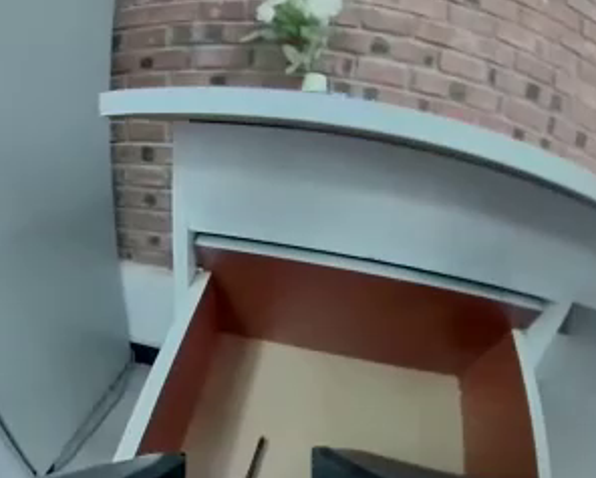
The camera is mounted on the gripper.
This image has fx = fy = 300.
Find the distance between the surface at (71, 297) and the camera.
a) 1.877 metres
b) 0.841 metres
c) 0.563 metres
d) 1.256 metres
c
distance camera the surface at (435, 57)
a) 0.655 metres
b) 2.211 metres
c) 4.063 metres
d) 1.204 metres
a
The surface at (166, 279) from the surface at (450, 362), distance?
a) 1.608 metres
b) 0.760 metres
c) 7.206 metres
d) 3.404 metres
b
